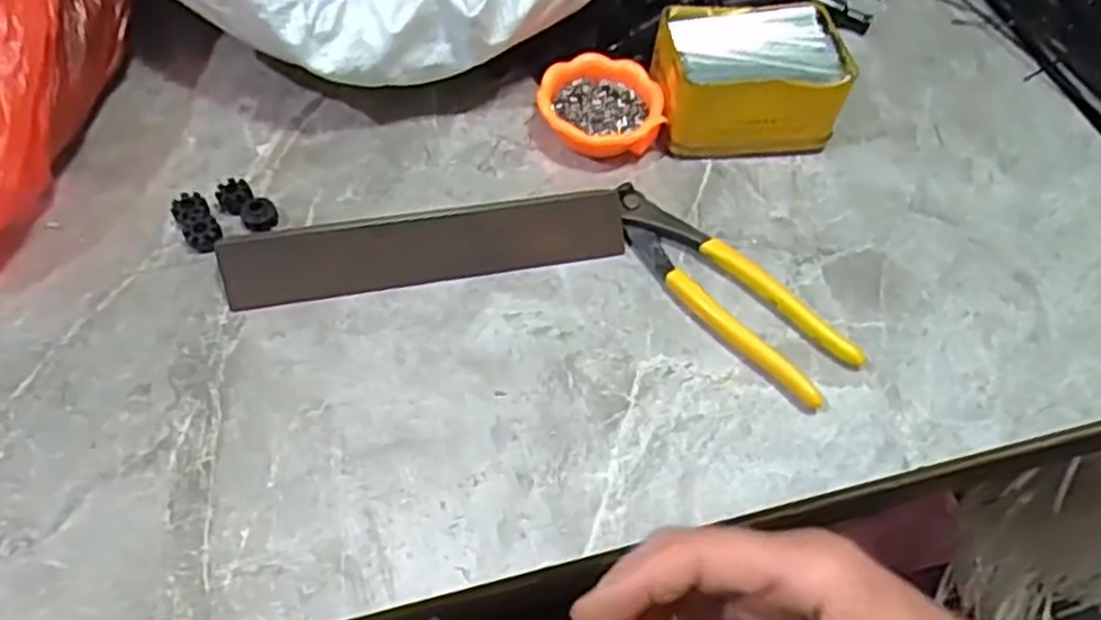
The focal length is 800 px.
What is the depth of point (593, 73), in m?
0.488
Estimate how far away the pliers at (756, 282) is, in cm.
43.8
